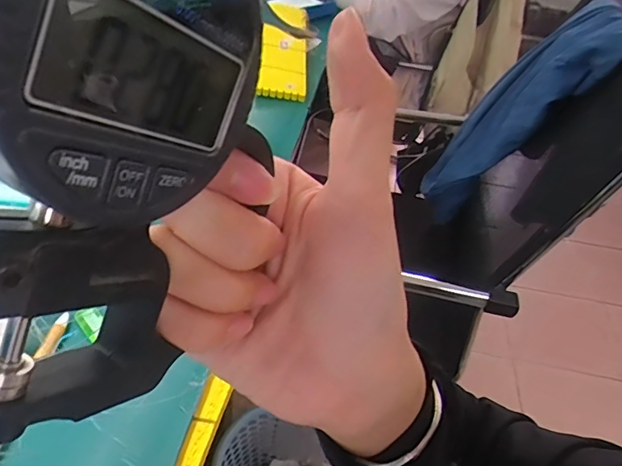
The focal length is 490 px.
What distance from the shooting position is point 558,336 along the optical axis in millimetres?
1492

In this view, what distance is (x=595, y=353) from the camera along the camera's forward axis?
1474 mm

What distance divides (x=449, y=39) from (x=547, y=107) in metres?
0.777

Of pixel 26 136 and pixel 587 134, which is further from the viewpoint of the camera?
pixel 587 134

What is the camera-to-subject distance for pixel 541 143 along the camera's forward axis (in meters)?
0.823

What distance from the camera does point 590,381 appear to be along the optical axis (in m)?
1.421

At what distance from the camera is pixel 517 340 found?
4.739ft

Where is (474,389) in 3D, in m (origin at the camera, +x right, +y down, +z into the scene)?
(0.495, 0.478, 1.485)

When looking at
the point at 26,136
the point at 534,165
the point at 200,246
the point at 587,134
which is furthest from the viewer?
the point at 534,165

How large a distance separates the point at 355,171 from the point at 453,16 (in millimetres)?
1411

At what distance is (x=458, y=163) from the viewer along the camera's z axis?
2.935ft

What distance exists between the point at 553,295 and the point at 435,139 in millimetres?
653

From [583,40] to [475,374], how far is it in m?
1.068

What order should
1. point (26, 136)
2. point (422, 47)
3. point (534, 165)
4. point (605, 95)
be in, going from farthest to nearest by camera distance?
1. point (422, 47)
2. point (534, 165)
3. point (605, 95)
4. point (26, 136)

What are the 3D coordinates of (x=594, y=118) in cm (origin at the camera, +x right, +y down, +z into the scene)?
(42.3, -17.1, 73.1)

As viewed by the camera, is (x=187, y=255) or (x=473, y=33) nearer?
(x=187, y=255)

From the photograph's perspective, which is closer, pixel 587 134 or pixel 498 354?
pixel 587 134

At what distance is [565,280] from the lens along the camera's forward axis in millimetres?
1673

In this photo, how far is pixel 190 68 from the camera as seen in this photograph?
0.298ft

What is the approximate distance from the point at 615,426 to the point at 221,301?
169.0cm

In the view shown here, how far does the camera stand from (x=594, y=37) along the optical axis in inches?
26.48

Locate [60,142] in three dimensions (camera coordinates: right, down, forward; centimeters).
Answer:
(-3.7, -1.4, 7.2)

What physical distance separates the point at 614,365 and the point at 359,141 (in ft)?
5.317
